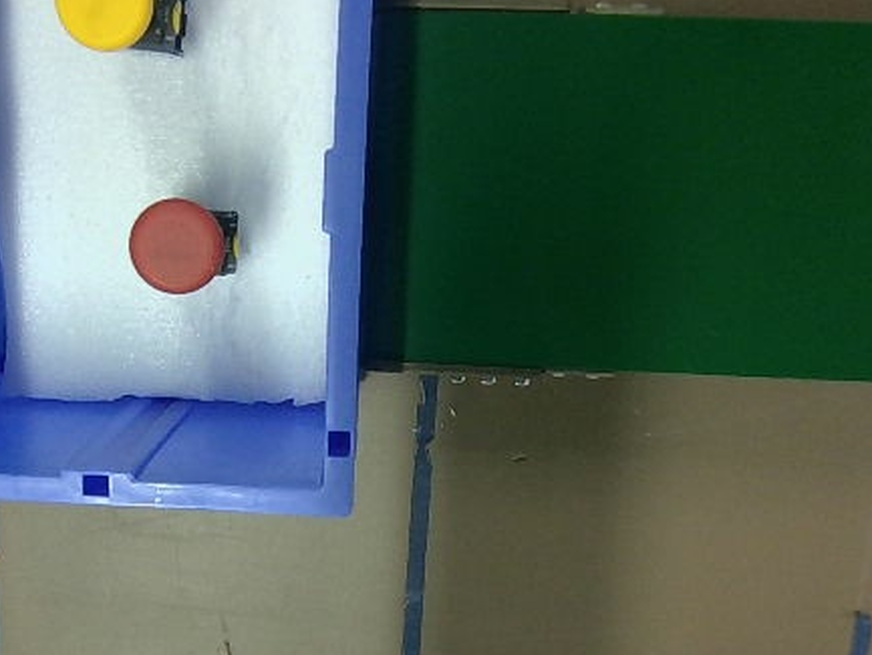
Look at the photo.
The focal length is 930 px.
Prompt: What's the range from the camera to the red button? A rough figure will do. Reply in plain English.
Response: Somewhere near 37 cm.

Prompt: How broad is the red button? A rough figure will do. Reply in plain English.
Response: Roughly 4 cm.

